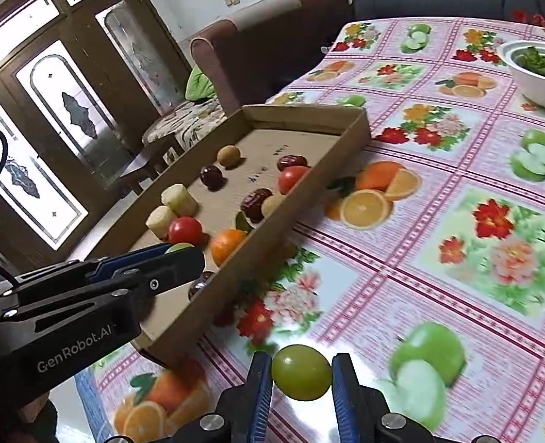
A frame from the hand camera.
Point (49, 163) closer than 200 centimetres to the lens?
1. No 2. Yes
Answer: 1
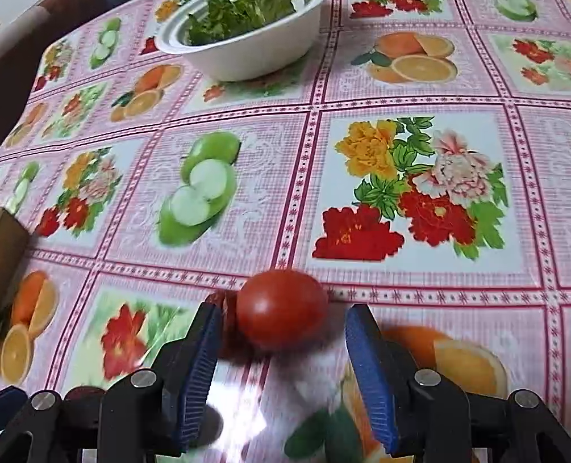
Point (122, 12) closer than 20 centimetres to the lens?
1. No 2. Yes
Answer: 1
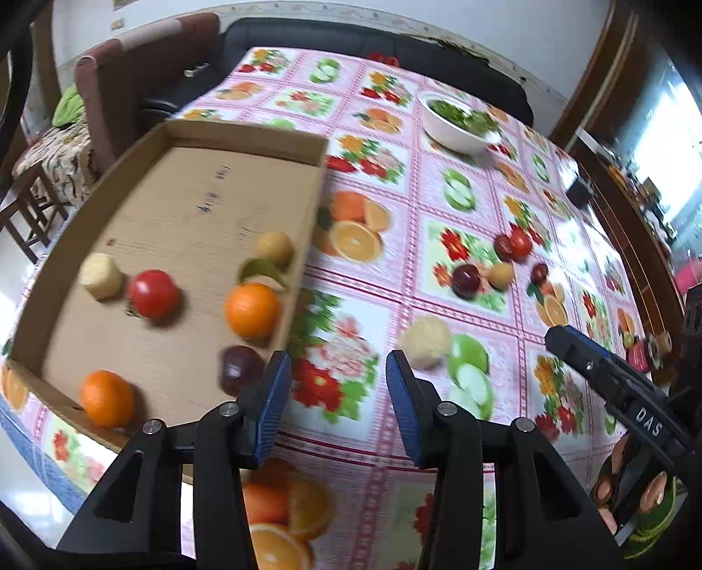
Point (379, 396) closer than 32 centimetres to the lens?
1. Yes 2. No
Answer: 1
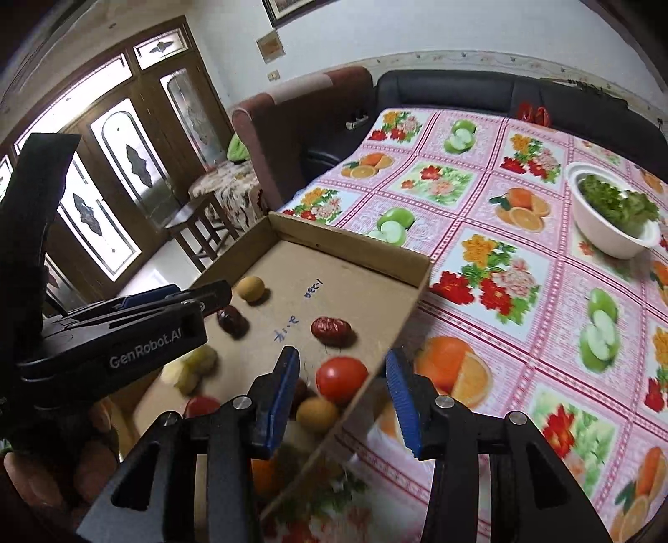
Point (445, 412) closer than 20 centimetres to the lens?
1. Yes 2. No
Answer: 1
